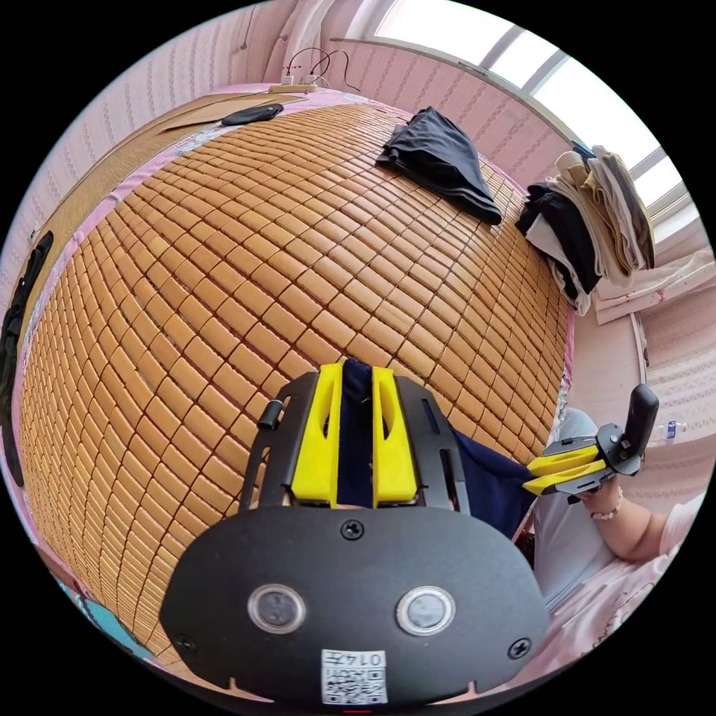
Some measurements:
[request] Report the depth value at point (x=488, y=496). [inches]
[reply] I'd say 7.3 in.
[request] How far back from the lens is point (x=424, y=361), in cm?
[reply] The camera is 19.6 cm from point (x=424, y=361).
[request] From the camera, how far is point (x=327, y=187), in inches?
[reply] Depth: 8.5 in.
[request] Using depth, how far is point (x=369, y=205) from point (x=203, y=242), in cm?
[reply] I get 20.5 cm.
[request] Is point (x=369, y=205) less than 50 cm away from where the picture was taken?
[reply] Yep.
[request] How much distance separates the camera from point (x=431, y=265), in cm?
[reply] Looks like 22.4 cm.
